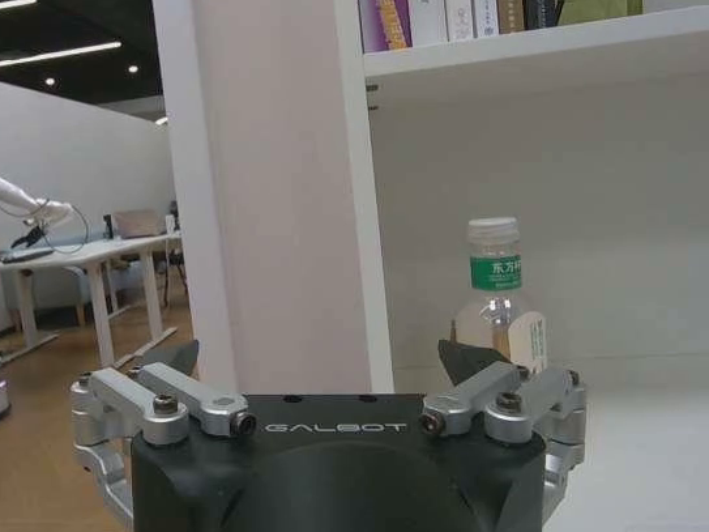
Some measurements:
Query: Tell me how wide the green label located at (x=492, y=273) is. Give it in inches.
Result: Approx. 1.1 inches
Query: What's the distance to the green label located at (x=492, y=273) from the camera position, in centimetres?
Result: Approx. 42.0 centimetres
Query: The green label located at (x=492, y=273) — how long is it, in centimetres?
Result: Approx. 3.8 centimetres
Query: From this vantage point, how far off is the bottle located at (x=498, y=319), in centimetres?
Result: Approx. 41.4 centimetres
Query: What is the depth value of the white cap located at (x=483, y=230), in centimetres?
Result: Approx. 42.1 centimetres
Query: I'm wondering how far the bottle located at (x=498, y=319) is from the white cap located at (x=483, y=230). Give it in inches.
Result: Approx. 2.9 inches
